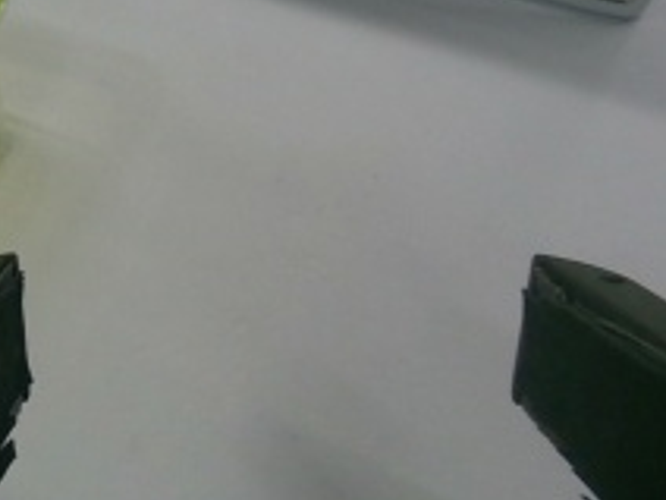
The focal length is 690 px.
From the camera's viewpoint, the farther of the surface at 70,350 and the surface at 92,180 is the surface at 92,180.
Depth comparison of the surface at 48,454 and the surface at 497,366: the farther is the surface at 497,366.
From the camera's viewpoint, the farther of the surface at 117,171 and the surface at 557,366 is the surface at 117,171.
